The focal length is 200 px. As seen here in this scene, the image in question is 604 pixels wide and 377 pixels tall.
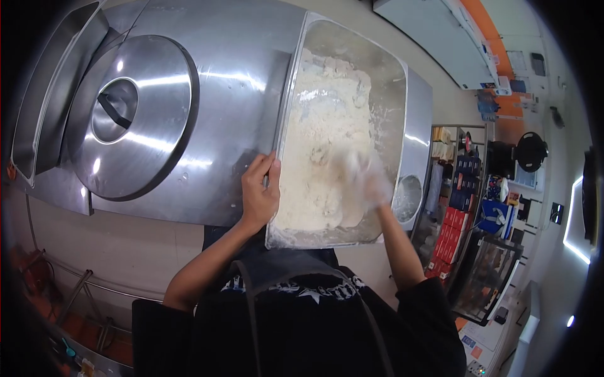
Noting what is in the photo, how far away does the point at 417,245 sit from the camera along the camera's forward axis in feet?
7.430

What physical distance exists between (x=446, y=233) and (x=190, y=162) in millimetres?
2116

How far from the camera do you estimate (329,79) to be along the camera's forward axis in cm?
47.7

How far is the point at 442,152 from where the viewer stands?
5.312 ft

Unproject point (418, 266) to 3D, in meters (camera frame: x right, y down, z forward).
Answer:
(0.267, 0.163, 0.367)

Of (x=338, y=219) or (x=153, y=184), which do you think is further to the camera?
(x=338, y=219)

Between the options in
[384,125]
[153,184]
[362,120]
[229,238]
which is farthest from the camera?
[362,120]

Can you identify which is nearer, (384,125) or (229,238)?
(229,238)

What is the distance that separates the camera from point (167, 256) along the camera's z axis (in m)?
1.170

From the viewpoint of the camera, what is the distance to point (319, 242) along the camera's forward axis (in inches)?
16.21

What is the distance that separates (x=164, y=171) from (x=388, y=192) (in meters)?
0.517

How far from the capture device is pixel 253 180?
30.6 cm

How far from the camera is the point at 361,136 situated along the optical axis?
0.541 m

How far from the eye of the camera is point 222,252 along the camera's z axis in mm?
313

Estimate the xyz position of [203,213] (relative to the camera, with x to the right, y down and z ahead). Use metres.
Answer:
(-0.242, 0.044, 0.434)

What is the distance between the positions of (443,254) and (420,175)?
1.418 metres

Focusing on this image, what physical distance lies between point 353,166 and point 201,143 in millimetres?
350

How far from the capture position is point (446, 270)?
58.46 inches

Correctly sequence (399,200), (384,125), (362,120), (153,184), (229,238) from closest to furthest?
(229,238)
(153,184)
(384,125)
(362,120)
(399,200)

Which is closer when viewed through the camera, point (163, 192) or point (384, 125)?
point (163, 192)

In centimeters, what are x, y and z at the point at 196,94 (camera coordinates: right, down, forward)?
(-24.2, -23.1, 35.3)

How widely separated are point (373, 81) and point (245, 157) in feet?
1.506

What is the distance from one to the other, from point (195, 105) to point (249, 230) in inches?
12.18
